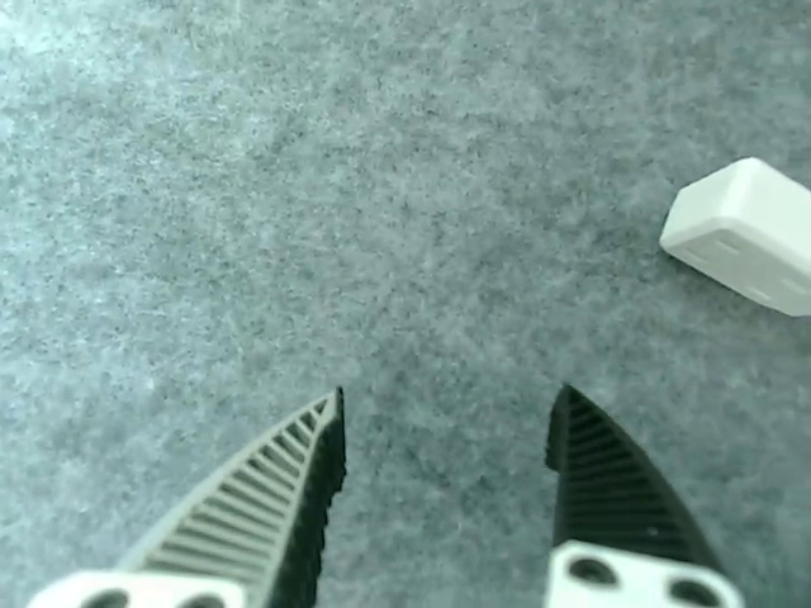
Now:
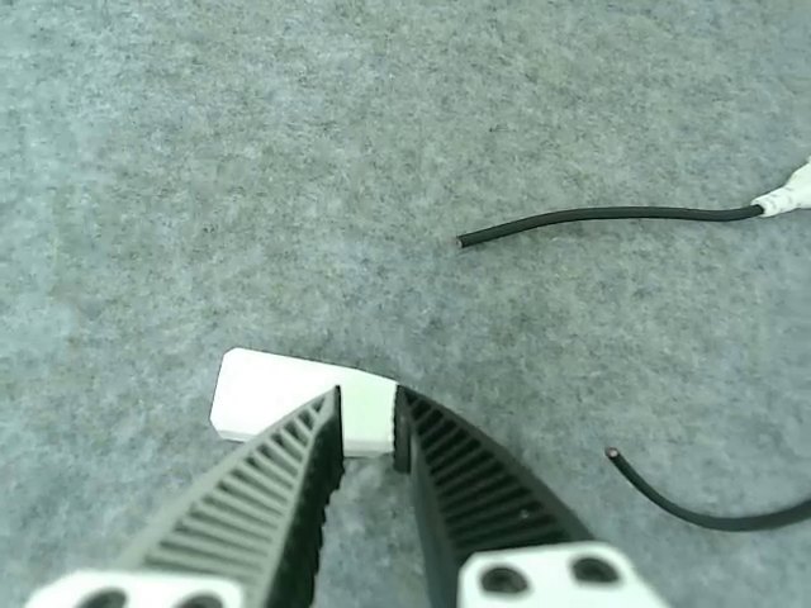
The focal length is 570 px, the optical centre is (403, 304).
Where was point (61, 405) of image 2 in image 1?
[517, 175]
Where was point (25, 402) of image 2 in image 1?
[489, 162]
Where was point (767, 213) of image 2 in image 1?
out of view
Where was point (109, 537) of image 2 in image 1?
[541, 303]
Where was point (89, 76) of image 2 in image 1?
out of view
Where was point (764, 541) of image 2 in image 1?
out of view
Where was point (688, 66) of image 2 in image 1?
out of view
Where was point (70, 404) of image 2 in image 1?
[525, 176]
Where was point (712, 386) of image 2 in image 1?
out of view
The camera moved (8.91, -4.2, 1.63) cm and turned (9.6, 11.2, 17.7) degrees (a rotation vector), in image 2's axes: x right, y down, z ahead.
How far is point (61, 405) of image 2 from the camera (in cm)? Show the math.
In image 1: (517, 175)
Lens distortion: small
Without the rotation = (517, 175) rotated by (-9.6, -11.2, -17.7) degrees = (376, 262)
Shift in x = 376 - 61 = 315 px
Pixels from centre = 376 - 403 = -27 px
Depth = (focal length * move right - pixels from centre * move ahead) / shift = (570 * 8.91 - (-27) * 1.63) / 315 = (5078.7 - (-44.01)) / 315 = 5122.71 / 315 = 16.3 cm
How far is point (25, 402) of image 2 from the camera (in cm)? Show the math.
In image 1: (489, 162)
Lens distortion: small
Without the rotation = (489, 162) rotated by (-9.6, -11.2, -17.7) degrees = (346, 258)
Shift in x = 346 - 25 = 321 px
Pixels from centre = 346 - 403 = -57 px
Depth = (focal length * move right - pixels from centre * move ahead) / shift = (570 * 8.91 - (-57) * 1.63) / 321 = (5078.7 - (-92.91)) / 321 = 5171.61 / 321 = 16.1 cm
